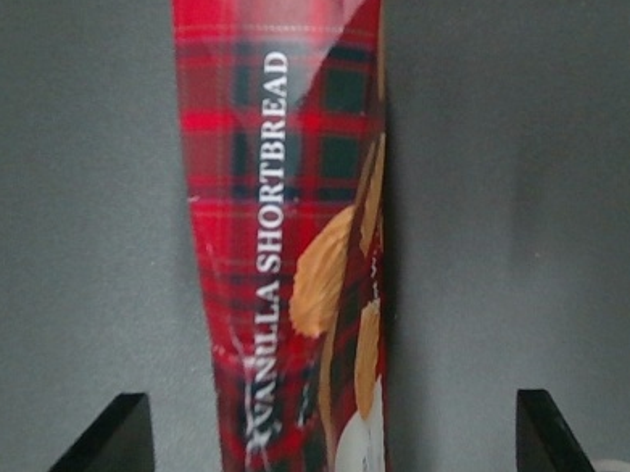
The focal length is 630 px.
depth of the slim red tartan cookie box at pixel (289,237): 11.5 centimetres
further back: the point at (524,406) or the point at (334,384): the point at (334,384)
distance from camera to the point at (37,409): 24.0 centimetres
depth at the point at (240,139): 11.2 centimetres
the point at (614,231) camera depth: 21.8 centimetres
